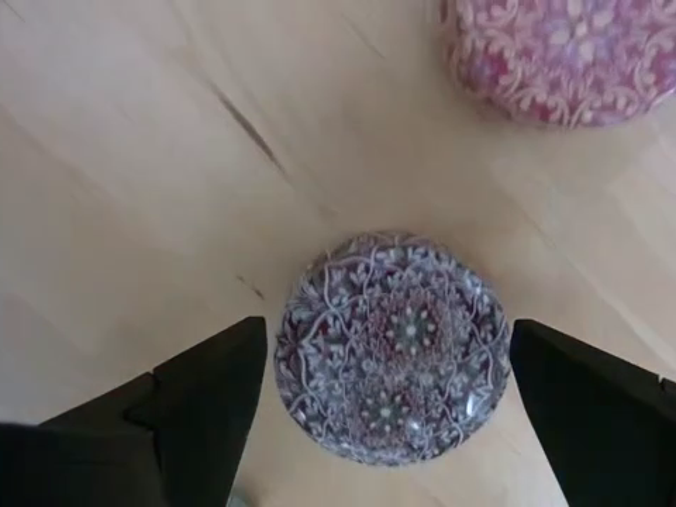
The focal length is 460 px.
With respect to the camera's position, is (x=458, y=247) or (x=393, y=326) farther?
(x=458, y=247)

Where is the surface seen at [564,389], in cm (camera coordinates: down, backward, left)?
(2.5, -8.3, -4.2)

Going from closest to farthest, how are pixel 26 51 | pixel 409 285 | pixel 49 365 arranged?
pixel 409 285 < pixel 26 51 < pixel 49 365

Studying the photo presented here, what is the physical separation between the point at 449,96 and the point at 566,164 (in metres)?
0.044

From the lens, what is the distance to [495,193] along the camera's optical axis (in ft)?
0.487

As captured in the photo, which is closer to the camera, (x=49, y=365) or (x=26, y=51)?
(x=26, y=51)

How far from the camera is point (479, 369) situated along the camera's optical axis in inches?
4.70

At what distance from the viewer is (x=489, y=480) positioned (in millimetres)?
172

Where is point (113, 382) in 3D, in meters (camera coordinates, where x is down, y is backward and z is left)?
(0.048, -0.168, 0.083)

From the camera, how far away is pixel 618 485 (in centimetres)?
6.9

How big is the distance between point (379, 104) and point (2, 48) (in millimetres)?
120

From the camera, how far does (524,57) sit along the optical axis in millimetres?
103

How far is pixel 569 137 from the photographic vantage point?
144 mm

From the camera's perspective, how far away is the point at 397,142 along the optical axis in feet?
0.479

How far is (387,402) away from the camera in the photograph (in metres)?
0.121

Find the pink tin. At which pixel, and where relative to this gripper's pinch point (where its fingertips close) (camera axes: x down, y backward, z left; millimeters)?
(586, 57), offset (-65, 7, -45)

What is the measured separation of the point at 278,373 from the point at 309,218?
54mm

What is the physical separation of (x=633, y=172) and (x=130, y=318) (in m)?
0.178

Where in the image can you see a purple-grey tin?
(395, 345)
